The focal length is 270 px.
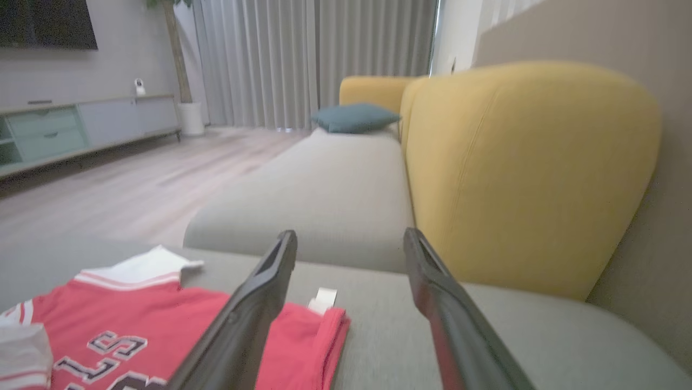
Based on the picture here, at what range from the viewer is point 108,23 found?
2284mm

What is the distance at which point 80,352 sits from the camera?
0.268 metres

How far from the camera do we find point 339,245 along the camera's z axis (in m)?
0.580

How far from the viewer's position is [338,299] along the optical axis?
360mm

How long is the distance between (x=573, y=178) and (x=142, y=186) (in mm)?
2142

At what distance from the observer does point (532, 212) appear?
1.386ft

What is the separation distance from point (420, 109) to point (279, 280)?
1.095 metres

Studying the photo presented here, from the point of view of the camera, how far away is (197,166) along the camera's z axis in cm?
213.1

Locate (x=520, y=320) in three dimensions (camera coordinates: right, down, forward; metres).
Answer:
(0.228, 0.136, 0.344)

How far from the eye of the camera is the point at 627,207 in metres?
0.400

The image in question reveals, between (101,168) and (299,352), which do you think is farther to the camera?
(101,168)

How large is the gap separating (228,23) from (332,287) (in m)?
4.135

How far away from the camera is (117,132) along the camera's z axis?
2.164 metres

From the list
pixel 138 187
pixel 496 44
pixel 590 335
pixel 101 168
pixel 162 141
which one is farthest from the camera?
pixel 162 141

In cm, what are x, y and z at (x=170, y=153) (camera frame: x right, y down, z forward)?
(-166.4, -59.4, 248.6)

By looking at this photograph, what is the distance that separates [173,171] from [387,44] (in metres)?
2.735

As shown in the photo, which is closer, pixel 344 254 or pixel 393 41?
pixel 344 254

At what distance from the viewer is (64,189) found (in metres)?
1.668

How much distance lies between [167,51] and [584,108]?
12.873 feet

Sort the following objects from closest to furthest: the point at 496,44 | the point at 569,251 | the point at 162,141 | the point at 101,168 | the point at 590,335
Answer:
the point at 590,335, the point at 569,251, the point at 496,44, the point at 101,168, the point at 162,141

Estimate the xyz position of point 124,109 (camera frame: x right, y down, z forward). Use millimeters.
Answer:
(-1881, -905, 2196)

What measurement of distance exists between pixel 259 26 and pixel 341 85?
1.589m

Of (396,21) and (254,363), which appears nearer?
(254,363)
